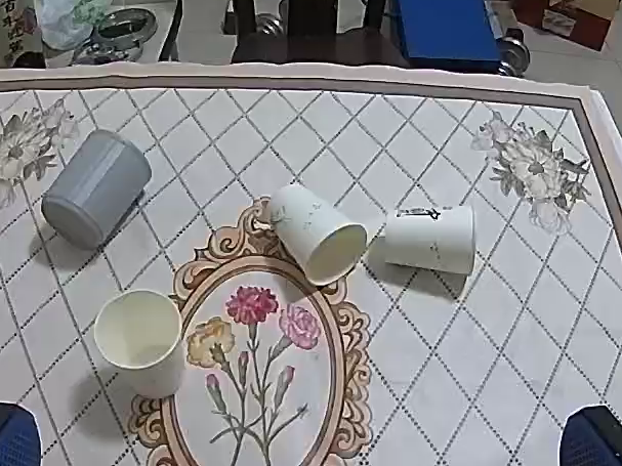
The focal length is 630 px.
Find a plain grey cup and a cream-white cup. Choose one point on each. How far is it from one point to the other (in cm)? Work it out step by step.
Plain grey cup: pixel (107, 174), depth ≈ 62.2 cm
Cream-white cup: pixel (140, 327), depth ≈ 52.3 cm
Gap across the image ≈ 15.2 cm
Depth gap = 62.2 - 52.3 = 9.9 cm
Straight-line distance = √(gap across the image² + depth gap²) = √(15.2² + 9.9²) = 18.1 cm
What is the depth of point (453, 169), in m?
0.73
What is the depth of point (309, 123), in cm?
77.2
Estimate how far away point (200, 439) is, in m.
0.53
